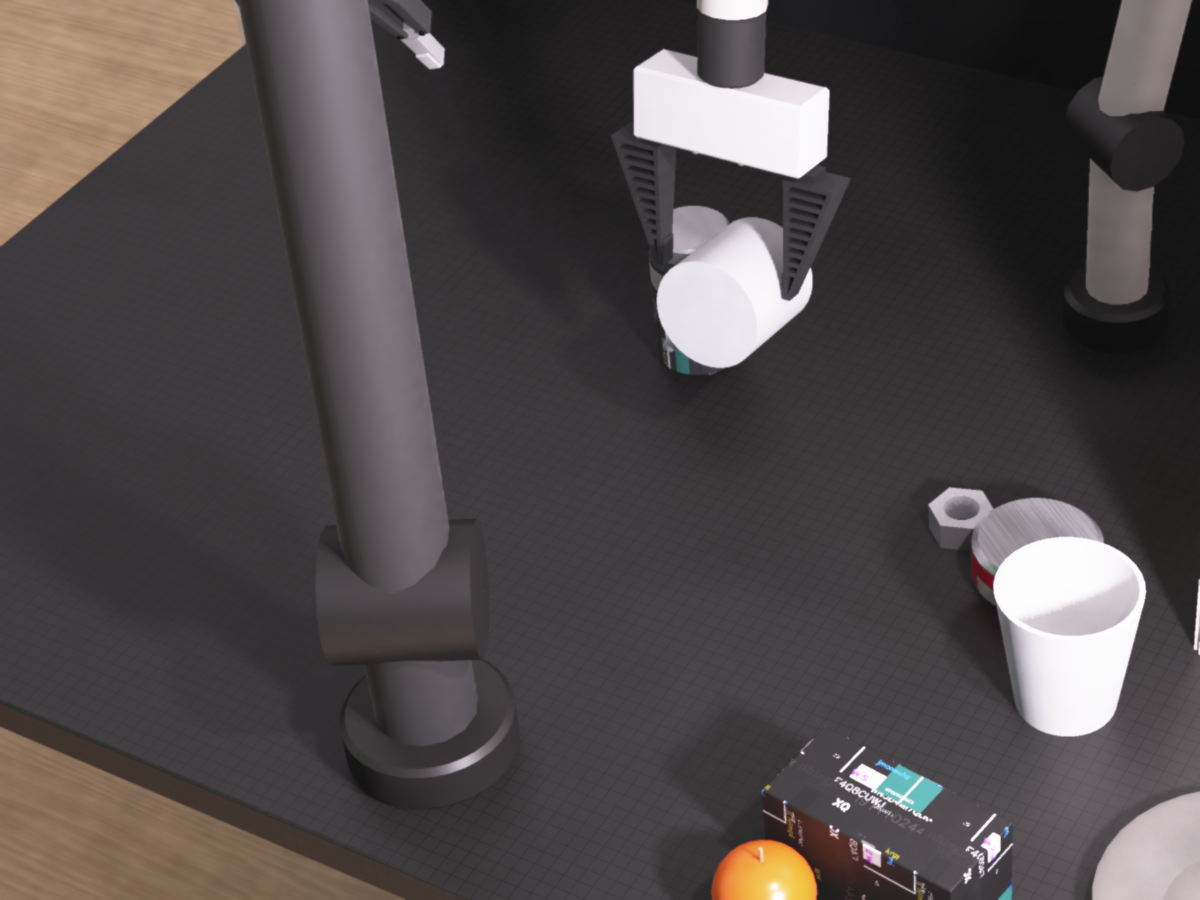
am i right that the box near (884, 828) is further from camera than the nut near (954, 510)
Yes or no?
=> No
am i right that the spot at (1191, 58) is further from camera than the cup near (1068, 605)
Yes or no?
=> Yes
am i right that the spot at (459, 663) is further from camera than the spot at (1149, 206)
Yes or no?
=> No
